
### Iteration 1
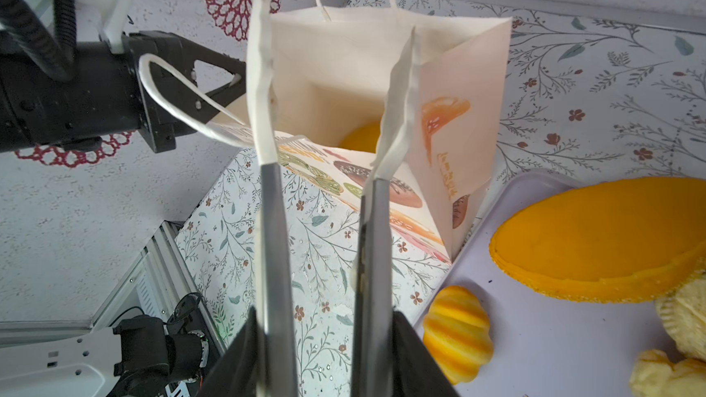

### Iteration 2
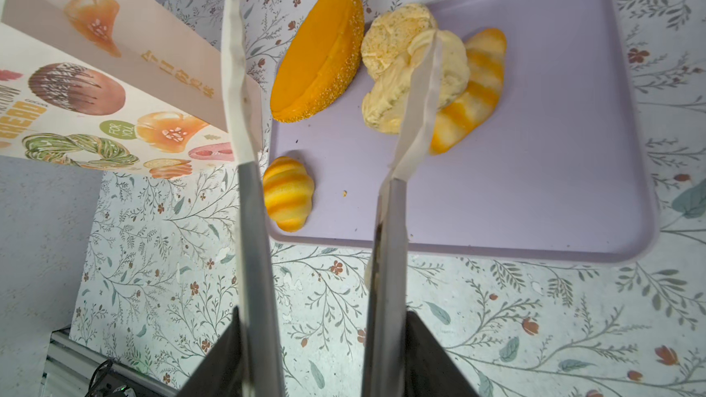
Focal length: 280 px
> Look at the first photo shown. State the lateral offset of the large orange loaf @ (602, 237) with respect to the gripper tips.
Right 250 millimetres.
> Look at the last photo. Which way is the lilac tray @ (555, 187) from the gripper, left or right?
Right.
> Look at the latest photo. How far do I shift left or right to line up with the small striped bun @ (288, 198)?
Left 44 millimetres.
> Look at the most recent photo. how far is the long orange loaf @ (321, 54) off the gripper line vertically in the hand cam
Up 56 millimetres.
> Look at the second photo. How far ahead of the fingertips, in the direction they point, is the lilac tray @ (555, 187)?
~151 millimetres.
